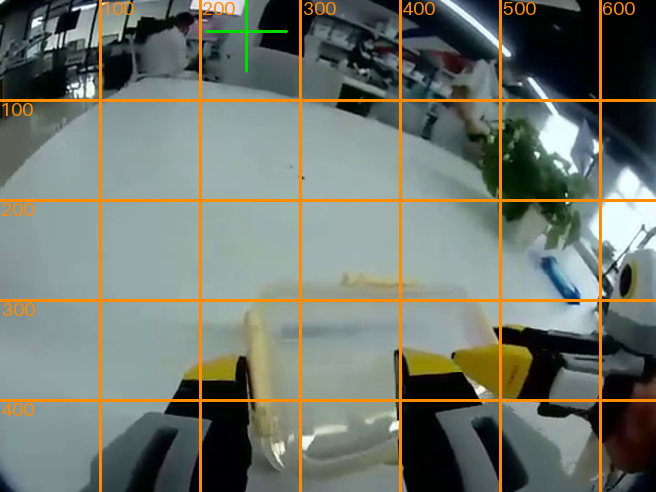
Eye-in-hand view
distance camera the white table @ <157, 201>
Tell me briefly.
The depth at the white table @ <157, 201> is 23.9 centimetres.
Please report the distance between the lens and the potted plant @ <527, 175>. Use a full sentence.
From the viewpoint of this photo, the potted plant @ <527, 175> is 45.4 centimetres away.
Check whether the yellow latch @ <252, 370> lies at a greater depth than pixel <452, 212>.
No.
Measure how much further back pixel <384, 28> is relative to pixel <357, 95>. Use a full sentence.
From the camera, pixel <384, 28> is more distant than pixel <357, 95> by 66.8 centimetres.
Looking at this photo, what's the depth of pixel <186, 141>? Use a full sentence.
The estimated depth of pixel <186, 141> from the camera is 35.0 centimetres.
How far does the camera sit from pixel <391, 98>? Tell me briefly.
The distance from the camera to pixel <391, 98> is 214.4 centimetres.
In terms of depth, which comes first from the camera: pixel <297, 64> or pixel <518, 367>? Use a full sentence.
Of pixel <297, 64> and pixel <518, 367>, the lower depth value goes to pixel <518, 367>.
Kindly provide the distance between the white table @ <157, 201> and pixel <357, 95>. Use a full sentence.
The real-world distance between the white table @ <157, 201> and pixel <357, 95> is approximately 310.2 centimetres.
